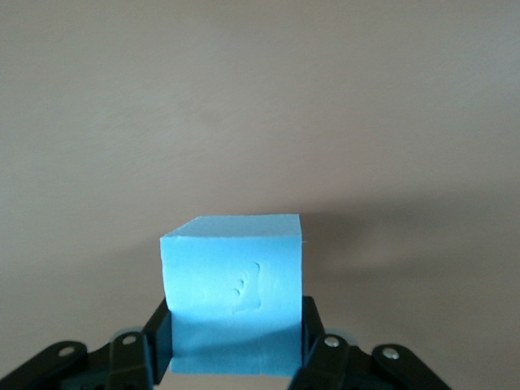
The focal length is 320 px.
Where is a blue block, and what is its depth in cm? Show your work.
Pixel: (231, 268)
Edges: (166, 295), (301, 295)
Apparent span = 301 - 166 = 135 px
Actual span ≈ 5.8 cm
Distance = focal length * actual span / apparent span = 320 * 5.8 / 135 = 13.7 cm
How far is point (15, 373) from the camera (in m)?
0.10
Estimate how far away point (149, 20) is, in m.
0.23
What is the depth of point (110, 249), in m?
0.24
